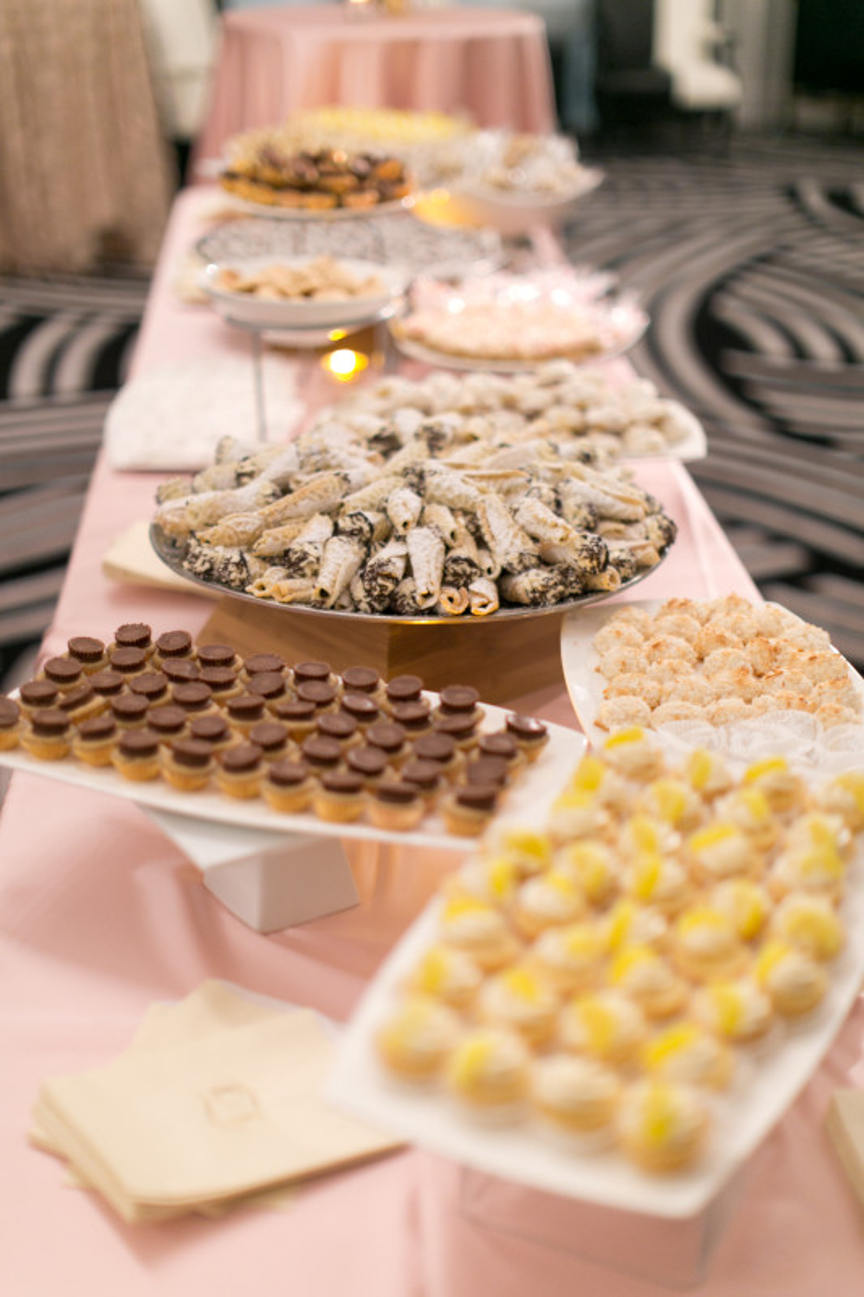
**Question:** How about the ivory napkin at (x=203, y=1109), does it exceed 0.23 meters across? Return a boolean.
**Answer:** False

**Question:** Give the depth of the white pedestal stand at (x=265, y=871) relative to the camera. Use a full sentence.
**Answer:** The depth of the white pedestal stand at (x=265, y=871) is 105.5 centimeters.

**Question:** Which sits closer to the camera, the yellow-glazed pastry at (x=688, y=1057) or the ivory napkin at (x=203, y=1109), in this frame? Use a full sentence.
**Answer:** Of the yellow-glazed pastry at (x=688, y=1057) and the ivory napkin at (x=203, y=1109), the one in front from the camera's view is the yellow-glazed pastry.

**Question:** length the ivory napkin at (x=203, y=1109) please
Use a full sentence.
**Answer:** The span of the ivory napkin at (x=203, y=1109) along its longest direction is 17.7 centimeters.

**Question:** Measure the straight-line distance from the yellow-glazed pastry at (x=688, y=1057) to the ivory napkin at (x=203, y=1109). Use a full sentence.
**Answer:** The yellow-glazed pastry at (x=688, y=1057) and the ivory napkin at (x=203, y=1109) are 26.5 centimeters apart.

